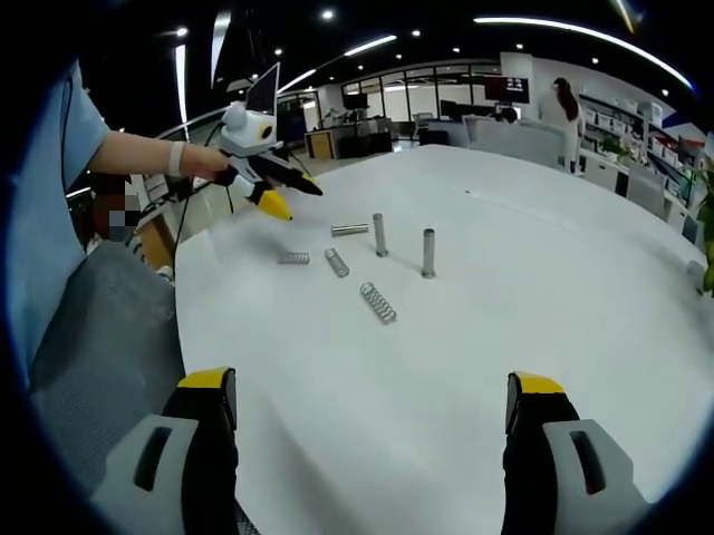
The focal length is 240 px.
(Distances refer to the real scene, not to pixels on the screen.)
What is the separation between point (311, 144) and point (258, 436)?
5.645 metres

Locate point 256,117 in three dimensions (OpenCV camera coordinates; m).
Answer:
(-0.153, -0.215, 0.250)

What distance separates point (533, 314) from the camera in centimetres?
19.8

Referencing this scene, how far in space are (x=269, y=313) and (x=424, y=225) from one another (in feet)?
0.869

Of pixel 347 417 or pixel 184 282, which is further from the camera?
pixel 184 282

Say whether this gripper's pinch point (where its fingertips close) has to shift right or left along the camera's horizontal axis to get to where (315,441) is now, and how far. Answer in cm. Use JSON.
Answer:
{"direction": "left", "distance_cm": 4.2}

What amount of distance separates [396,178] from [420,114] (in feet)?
17.601

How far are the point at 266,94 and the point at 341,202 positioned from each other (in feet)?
1.404

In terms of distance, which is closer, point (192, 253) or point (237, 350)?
point (237, 350)

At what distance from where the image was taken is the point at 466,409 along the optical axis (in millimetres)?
144

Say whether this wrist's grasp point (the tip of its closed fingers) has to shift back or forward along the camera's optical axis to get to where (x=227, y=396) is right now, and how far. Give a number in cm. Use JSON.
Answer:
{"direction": "back", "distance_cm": 4.9}

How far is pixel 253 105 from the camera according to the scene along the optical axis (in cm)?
57.6

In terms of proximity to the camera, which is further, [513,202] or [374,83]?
[374,83]

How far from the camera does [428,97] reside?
4507mm

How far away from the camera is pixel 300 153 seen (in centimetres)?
525.2

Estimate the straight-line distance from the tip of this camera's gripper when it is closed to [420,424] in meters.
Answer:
0.061

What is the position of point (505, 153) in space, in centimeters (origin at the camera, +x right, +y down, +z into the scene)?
(68.5, -58.7, 90.7)

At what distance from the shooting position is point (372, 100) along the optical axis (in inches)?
198.84

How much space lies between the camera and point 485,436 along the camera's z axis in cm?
12.3

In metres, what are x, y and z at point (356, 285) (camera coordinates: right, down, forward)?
(-0.011, 0.015, 0.273)

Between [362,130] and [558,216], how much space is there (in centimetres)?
527.0

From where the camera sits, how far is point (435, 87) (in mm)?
4245

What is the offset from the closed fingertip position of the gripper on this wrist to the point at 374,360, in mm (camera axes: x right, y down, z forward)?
(3, 14, 67)

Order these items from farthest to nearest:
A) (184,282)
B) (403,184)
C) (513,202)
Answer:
(403,184) → (513,202) → (184,282)

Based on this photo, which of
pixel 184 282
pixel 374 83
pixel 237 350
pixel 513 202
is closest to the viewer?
pixel 237 350

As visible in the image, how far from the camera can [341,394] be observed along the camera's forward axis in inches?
6.71

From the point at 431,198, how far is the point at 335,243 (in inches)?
9.03
